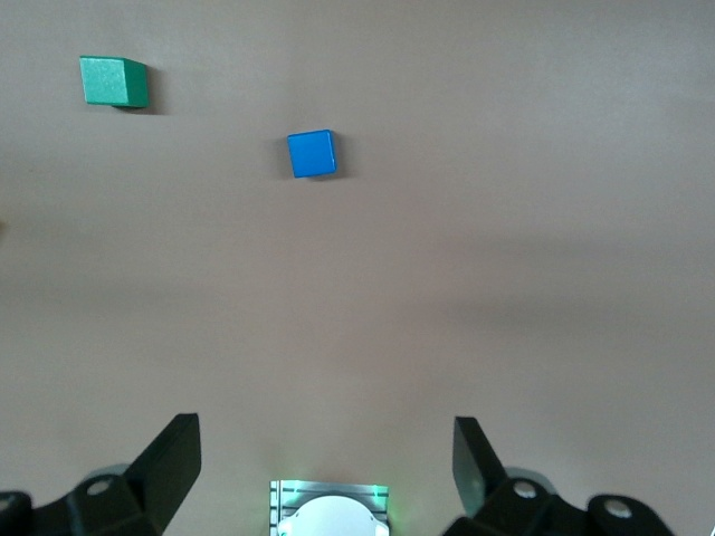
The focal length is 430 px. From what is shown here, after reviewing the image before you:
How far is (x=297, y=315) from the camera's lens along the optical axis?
614 mm

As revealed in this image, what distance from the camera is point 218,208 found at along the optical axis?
567 millimetres

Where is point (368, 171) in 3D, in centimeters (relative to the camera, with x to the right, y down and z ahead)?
(1.0, -12.6, 55.4)

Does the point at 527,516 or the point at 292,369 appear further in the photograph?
the point at 292,369

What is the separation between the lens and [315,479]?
70.2 centimetres

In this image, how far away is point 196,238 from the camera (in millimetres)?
579

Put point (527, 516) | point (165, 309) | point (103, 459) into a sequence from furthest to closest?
point (103, 459) > point (165, 309) > point (527, 516)

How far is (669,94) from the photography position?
1.730ft

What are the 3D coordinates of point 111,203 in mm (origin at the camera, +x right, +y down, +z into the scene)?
(-327, -87, 564)

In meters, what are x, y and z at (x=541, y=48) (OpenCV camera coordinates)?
(0.216, -0.264, 0.511)

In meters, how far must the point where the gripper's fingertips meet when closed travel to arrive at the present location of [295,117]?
0.450

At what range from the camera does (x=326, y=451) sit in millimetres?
685

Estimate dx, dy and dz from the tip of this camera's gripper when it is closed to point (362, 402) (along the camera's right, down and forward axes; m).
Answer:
(0.014, 0.142, 0.494)

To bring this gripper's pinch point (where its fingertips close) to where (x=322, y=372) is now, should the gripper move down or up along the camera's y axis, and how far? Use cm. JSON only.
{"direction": "down", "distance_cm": 9.3}

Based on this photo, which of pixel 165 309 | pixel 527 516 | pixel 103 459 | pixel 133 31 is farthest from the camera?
pixel 103 459

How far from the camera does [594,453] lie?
2.259 ft

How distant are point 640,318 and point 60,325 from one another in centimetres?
83.6

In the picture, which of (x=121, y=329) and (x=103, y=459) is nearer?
(x=121, y=329)

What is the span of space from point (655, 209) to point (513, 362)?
0.925 feet

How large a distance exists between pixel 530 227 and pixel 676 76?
0.802 feet

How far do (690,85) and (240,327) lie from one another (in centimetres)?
66.0

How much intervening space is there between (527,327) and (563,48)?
0.365 meters

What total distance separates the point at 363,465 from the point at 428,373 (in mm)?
194

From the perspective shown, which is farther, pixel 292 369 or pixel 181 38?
pixel 292 369

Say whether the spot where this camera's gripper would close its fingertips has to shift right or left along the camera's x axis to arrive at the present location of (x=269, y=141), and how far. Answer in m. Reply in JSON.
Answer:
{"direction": "left", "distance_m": 0.103}

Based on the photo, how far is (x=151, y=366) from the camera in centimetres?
63.8

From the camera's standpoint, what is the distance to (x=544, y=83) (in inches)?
20.57
